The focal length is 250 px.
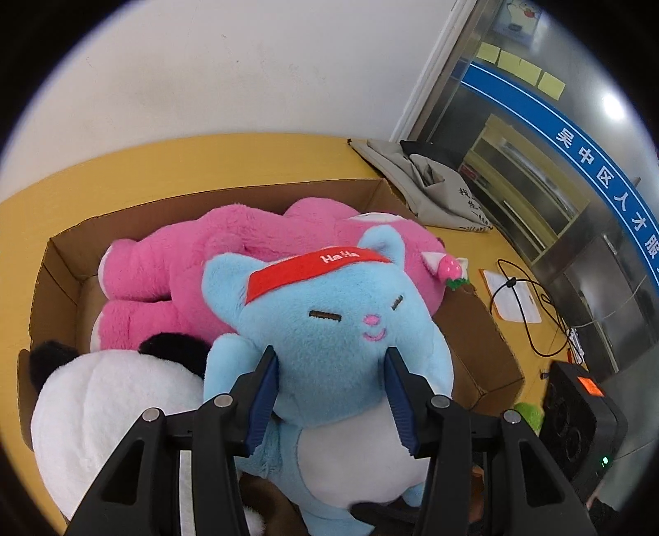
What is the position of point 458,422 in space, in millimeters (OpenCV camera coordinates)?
(39, 42, 61)

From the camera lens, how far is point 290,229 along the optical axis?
0.184 metres

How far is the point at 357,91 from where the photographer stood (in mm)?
560

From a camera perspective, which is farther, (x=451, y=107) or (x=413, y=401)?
(x=451, y=107)

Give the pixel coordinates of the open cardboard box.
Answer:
(62, 264)

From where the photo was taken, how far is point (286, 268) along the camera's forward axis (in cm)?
11.9

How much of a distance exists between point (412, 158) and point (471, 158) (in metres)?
0.288

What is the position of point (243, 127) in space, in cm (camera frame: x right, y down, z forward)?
(-21.7, -39.1, 51.4)

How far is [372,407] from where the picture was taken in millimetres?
105

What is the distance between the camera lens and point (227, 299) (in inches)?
4.76

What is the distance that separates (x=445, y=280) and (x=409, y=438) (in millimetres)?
156

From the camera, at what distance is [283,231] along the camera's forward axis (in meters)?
0.178

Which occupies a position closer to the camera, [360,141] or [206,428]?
[206,428]

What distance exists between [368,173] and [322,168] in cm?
11.9

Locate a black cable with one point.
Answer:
(540, 326)

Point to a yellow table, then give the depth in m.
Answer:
(173,165), 0.368 m

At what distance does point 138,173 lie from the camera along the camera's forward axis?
1.083 feet

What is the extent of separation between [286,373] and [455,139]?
0.926 meters

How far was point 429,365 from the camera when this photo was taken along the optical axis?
12.9 centimetres

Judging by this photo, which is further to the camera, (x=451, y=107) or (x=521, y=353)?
(x=451, y=107)
